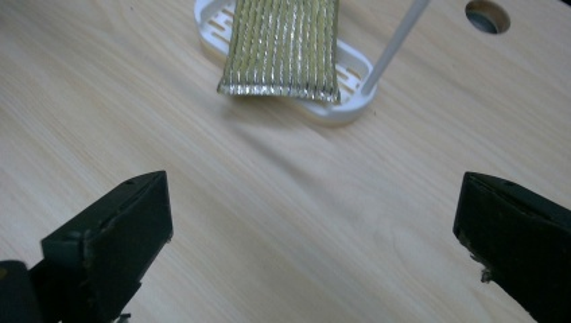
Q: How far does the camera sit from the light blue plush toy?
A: I can't answer that: there isn't a light blue plush toy in the photo.
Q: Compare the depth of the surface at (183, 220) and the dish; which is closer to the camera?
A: In this photo, of the surface at (183, 220) and the dish, the one closer to the camera is the surface at (183, 220).
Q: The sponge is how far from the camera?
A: The sponge is at a depth of 22.3 centimeters.
